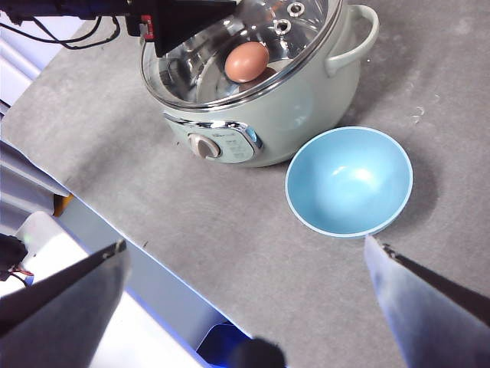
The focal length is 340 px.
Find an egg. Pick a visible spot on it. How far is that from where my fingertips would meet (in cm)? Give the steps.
Where the fingertips would meet: pixel (250, 249), depth ≈ 13.4 cm
Egg: pixel (246, 62), depth ≈ 41.8 cm
Forward = object depth - fingertip depth = 41.8 - 13.4 = 28.4 cm
Right of the fingertips ≈ -0.5 cm
Down from the fingertips ≈ -17.2 cm
Distance = √(forward² + right² + down²) = √(28.4² + (-0.5)² + (-17.2)²) = 33.2 cm
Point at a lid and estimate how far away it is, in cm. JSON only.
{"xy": [191, 68], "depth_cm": 46.0}
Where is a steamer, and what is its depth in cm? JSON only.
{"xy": [292, 116], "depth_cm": 34.9}
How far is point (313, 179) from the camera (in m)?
0.38
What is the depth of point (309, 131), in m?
0.38
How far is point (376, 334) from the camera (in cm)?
31.5
